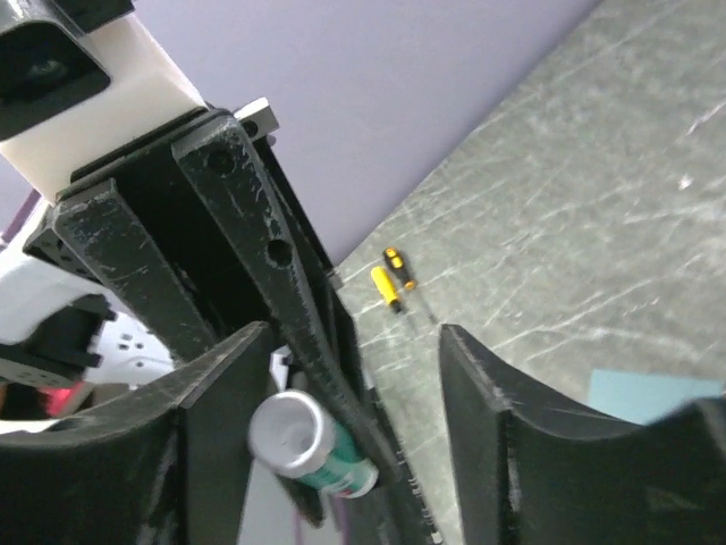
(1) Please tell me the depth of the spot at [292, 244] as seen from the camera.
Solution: Approximately 158 mm.
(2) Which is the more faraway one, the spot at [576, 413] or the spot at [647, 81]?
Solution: I'd go with the spot at [647, 81].
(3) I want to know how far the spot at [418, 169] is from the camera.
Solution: The camera is 807 mm from the spot at [418, 169].
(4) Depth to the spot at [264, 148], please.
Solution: I'd say 169 mm.
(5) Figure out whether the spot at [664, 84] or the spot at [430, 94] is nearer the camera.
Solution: The spot at [664, 84], by the look of it.
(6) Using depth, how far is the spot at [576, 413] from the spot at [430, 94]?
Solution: Roughly 725 mm in a straight line.
